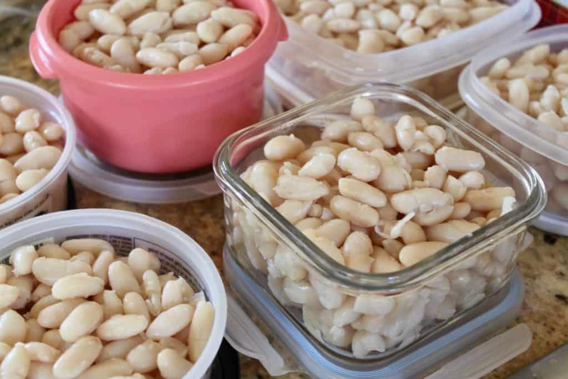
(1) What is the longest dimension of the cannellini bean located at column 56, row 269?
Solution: It's 2.1 centimeters long.
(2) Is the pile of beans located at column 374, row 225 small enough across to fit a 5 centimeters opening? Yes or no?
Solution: No
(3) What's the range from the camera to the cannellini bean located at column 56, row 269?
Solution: It's roughly 37.4 centimeters from the lens.
